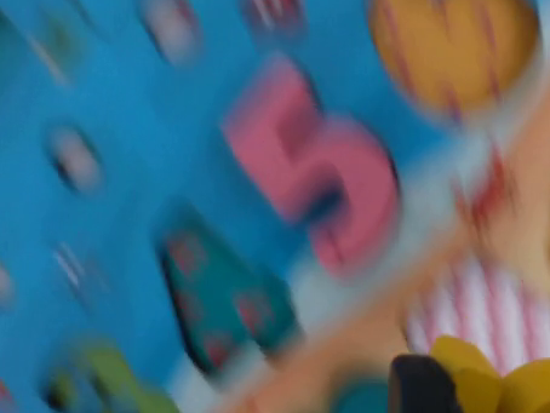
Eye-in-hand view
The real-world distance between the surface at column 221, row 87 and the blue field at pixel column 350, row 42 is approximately 1.4 inches.
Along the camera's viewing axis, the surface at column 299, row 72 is 7.4 inches out.
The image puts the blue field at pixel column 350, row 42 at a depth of 7.3 inches.
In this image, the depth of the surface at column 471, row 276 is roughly 7.2 inches.
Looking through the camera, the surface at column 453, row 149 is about 7.2 inches away.
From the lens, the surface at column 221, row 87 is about 7.6 inches away.
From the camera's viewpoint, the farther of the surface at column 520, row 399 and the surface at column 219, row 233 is the surface at column 219, row 233.
